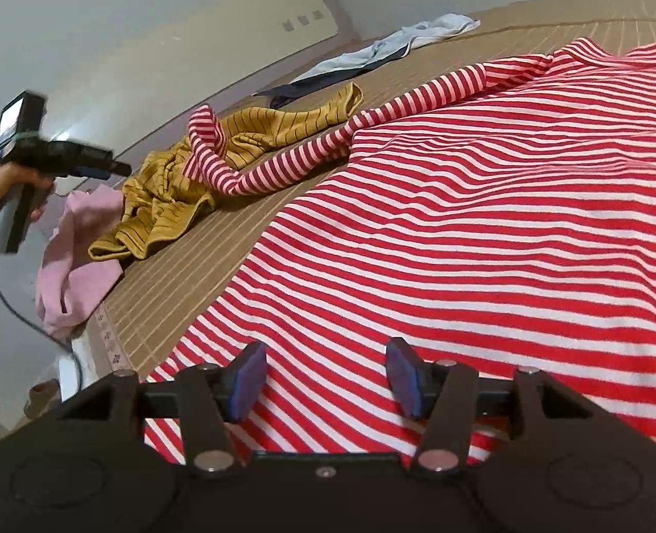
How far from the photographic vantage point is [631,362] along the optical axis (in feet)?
0.298

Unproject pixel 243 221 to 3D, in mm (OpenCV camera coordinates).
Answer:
(-83, -44, 371)

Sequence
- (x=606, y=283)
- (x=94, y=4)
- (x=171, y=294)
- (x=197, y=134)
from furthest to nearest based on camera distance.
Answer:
(x=94, y=4) > (x=197, y=134) > (x=171, y=294) > (x=606, y=283)

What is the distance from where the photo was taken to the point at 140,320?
311 millimetres

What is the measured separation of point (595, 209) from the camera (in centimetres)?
14.8

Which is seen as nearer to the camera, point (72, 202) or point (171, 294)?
point (171, 294)

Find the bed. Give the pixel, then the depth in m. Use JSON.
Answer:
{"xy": [185, 284], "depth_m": 0.320}

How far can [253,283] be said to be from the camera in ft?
0.817

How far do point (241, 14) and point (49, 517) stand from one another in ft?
6.932

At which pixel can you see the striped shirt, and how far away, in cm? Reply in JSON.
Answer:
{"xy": [507, 243], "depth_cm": 16.6}

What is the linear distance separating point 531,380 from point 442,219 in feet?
0.437

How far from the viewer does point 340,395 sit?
0.151 meters

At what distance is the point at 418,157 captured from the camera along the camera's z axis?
260 millimetres

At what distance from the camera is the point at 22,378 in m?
1.243

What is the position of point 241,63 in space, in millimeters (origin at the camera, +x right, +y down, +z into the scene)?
(-415, -982, 1652)

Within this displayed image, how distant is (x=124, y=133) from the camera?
54.10 inches

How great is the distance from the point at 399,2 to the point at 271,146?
174.9cm

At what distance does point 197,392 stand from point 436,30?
1.037 meters

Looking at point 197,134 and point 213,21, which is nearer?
point 197,134
